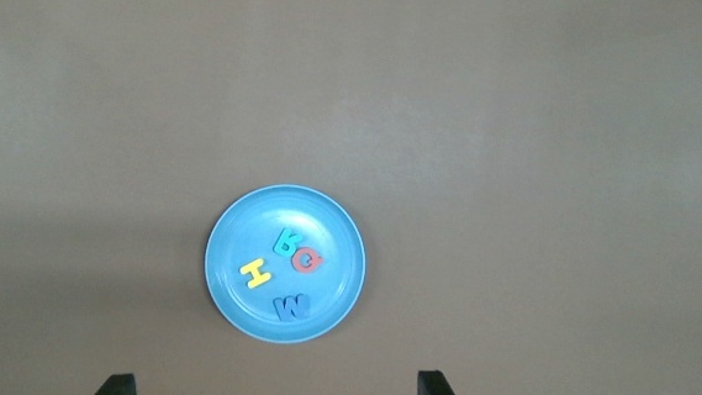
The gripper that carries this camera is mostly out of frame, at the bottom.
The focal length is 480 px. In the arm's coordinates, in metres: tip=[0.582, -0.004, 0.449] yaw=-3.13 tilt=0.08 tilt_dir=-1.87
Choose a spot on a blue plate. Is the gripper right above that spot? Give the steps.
Blue plate: at (284, 251)
Spot straight below the gripper: (289, 238)
Error right in the picture ≈ -0.007 m
Error up in the picture ≈ -0.015 m
Picture right, in the arm's axes = (cos(yaw), sin(yaw)) = (cos(-3.13), sin(-3.13)) = (-1.000, -0.012)
Picture up, in the arm's axes = (-sin(yaw), cos(yaw)) = (0.012, -1.000)
Move = error right · picture right + error up · picture up = -0.007 · (-1.000, -0.012) + (-0.015) · (0.012, -1.000) = (0.007, 0.015) m
Goal = tip + move = (0.582, -0.004) + (0.007, 0.015) = (0.589, 0.011) m
Distance to move = √(0.007² + 0.015²) = 0.017 m
Lined up (within 0.02 m)? 0.017 < 0.02, so yes
